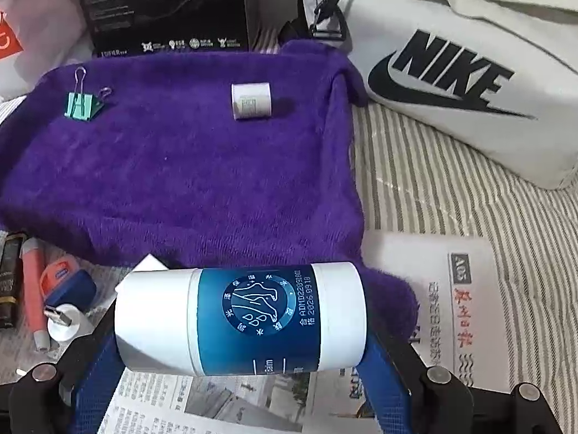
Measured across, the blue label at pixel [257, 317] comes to 1.4 in.
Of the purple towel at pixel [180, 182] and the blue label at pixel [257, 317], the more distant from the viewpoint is the purple towel.
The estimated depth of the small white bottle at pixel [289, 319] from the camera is 3.5 in.
